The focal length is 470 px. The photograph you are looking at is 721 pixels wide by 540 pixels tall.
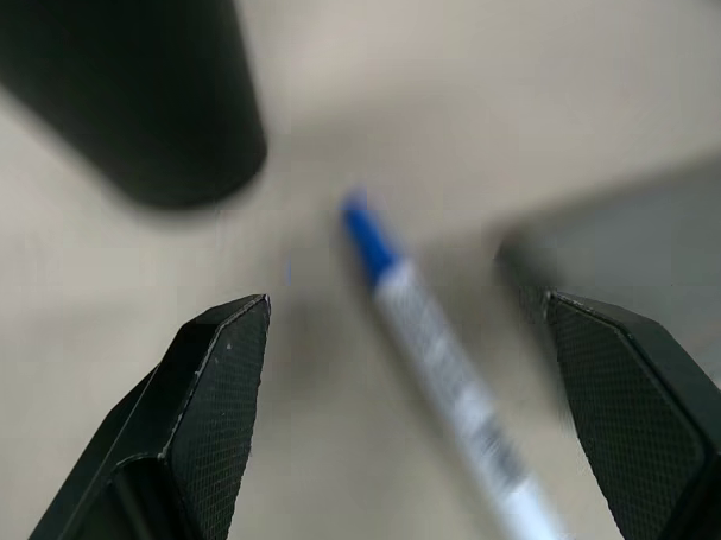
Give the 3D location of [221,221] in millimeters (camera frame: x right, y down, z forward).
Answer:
(-49, -17, 165)

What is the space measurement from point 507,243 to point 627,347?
3.46 inches

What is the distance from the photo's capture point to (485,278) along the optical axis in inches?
6.05

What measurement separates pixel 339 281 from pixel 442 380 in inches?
1.87

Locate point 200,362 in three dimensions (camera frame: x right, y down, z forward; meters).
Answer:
(-0.023, 0.014, 0.068)

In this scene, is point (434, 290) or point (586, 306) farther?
point (434, 290)

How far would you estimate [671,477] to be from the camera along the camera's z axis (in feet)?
0.198

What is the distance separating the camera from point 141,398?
6.4 centimetres

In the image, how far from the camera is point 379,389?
0.138 metres

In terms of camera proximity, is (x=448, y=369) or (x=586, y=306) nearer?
(x=586, y=306)

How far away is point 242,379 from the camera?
0.277 ft

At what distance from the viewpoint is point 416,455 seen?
13.0 centimetres

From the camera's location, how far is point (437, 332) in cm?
13.4

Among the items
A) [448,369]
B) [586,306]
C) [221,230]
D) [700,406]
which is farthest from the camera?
[221,230]

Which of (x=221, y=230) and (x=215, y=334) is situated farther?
(x=221, y=230)

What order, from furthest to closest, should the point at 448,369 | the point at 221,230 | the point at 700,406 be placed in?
the point at 221,230, the point at 448,369, the point at 700,406

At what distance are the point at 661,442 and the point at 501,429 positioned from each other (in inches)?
2.99

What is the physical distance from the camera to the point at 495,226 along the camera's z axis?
161 millimetres

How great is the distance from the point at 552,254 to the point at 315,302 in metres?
0.075

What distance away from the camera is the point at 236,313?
0.273 ft

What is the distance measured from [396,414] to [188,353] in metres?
0.079

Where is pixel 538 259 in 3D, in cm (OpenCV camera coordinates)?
(5.4, -0.3, 14.1)

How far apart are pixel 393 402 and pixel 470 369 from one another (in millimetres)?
26
